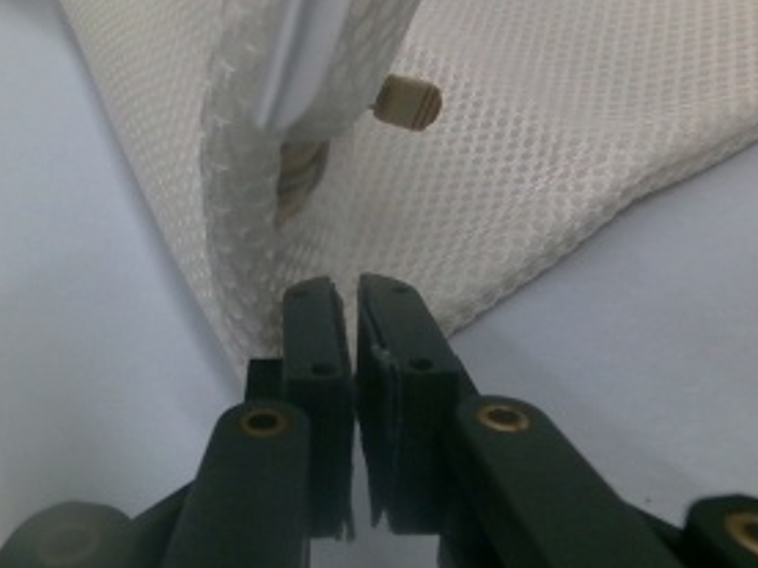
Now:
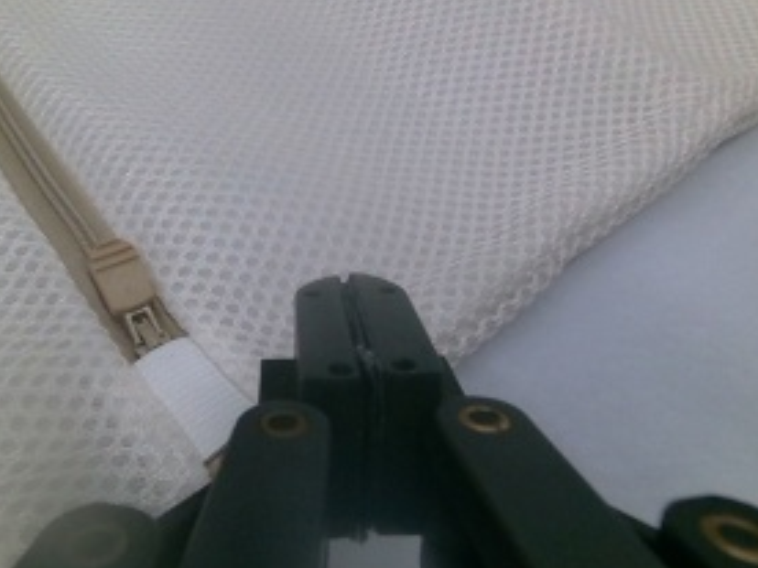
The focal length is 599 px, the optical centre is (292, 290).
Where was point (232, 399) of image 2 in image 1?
hidden
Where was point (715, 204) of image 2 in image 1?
out of view
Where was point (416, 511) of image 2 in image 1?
on the gripper
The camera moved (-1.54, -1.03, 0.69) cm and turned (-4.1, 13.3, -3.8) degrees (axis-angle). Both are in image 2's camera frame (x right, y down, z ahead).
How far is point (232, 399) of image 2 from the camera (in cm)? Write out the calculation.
Same point in image 1: hidden, so can't triangulate
Depth by eye ≈ 10.5 cm
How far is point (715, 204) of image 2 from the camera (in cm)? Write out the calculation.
Same point in image 1: out of view, so can't triangulate
Depth by eye ≈ 16.9 cm
